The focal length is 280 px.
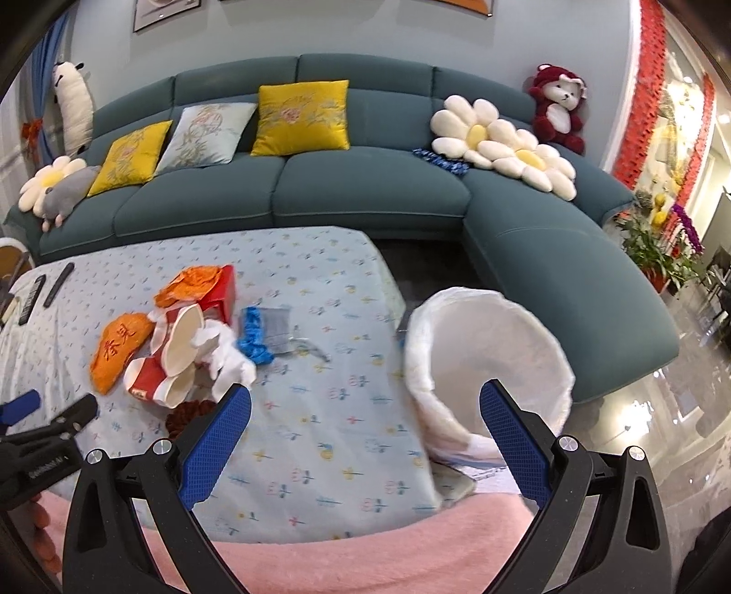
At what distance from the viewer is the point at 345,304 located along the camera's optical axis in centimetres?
42.8

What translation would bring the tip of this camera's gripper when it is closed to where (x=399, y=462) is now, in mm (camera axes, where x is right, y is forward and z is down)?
(34, 141, 130)

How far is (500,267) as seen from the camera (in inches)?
29.10

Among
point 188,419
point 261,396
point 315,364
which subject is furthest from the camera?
point 315,364

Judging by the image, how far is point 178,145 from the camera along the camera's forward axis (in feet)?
2.963

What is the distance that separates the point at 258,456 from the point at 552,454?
28.7 centimetres

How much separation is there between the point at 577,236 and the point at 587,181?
66.0cm

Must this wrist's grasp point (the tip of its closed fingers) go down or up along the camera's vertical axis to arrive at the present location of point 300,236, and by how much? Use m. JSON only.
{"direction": "up", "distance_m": 0.180}

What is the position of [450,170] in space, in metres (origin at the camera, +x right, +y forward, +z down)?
(0.343, 1.039, -0.563)

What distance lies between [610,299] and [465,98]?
1.292 m

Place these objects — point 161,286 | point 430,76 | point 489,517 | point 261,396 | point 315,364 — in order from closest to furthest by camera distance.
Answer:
point 489,517 → point 261,396 → point 315,364 → point 161,286 → point 430,76

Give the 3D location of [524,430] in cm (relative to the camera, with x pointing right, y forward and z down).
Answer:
(5.1, 7.6, 4.0)

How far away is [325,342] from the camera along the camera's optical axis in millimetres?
376

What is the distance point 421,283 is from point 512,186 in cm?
57.2

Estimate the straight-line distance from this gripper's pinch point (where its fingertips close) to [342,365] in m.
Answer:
0.229

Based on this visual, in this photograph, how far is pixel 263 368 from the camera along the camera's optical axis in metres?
0.339

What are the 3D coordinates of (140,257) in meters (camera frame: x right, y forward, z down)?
(-0.505, 0.474, -0.111)

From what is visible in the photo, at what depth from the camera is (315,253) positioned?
0.511m

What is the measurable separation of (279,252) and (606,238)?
3.834ft

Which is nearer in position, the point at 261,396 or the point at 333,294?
the point at 261,396

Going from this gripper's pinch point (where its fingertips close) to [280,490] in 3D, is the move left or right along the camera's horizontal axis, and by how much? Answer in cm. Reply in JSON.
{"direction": "left", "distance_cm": 9.0}

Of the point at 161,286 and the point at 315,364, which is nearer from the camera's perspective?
the point at 315,364

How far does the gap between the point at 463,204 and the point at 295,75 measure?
3.546 feet

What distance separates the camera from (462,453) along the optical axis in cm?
26.3

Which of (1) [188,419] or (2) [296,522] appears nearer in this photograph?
(2) [296,522]

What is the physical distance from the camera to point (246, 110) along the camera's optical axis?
100.8 centimetres

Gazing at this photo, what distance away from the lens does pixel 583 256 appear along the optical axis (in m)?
0.669
